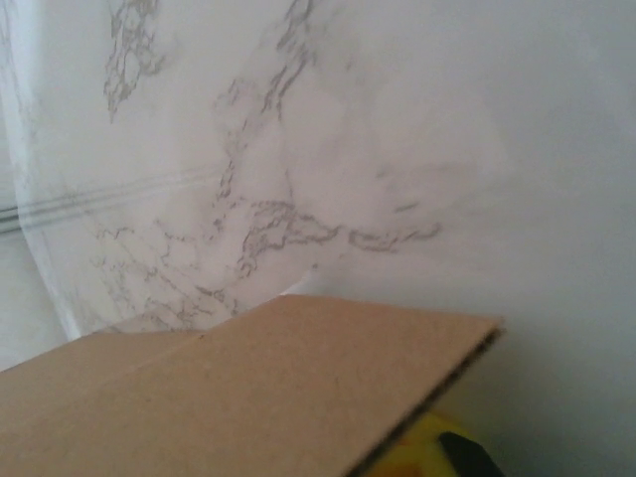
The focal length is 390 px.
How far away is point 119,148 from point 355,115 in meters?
0.12

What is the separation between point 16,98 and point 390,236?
0.34 metres

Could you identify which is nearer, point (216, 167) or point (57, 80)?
point (216, 167)

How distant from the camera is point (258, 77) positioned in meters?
0.08

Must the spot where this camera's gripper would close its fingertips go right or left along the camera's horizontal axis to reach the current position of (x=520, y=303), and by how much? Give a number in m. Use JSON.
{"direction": "right", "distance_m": 0.027}

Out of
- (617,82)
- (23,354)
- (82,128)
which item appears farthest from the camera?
(23,354)

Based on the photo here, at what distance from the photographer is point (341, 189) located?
0.236 ft

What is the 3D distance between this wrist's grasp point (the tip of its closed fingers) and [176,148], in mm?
81

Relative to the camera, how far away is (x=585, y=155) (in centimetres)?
4.3

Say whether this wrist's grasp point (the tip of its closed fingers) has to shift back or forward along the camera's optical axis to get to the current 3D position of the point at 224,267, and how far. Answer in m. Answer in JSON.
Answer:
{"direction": "forward", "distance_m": 0.024}

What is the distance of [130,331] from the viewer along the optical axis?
0.24 meters

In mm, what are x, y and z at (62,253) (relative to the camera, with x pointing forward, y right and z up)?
(352, -232, -11)

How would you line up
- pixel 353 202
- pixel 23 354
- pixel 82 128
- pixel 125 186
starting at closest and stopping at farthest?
pixel 353 202, pixel 125 186, pixel 82 128, pixel 23 354

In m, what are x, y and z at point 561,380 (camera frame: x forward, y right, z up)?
(0.052, 0.033, -0.019)

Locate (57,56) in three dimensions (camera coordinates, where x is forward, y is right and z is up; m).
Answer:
(0.179, -0.120, 0.086)

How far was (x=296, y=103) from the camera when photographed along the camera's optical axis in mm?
74

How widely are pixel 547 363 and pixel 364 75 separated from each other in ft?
0.16

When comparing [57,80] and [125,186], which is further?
[57,80]

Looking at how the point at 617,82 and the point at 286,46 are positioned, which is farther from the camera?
the point at 286,46

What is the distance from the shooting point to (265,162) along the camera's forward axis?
8.6cm

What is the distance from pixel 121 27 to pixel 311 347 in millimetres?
116

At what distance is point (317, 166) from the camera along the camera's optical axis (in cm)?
7.5

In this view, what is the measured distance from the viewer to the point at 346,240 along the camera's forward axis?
2.96 inches

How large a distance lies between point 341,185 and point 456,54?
0.096 feet

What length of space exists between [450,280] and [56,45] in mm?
203

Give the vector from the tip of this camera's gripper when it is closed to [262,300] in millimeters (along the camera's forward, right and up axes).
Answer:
(13, -15, 20)

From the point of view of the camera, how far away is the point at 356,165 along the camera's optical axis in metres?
0.07
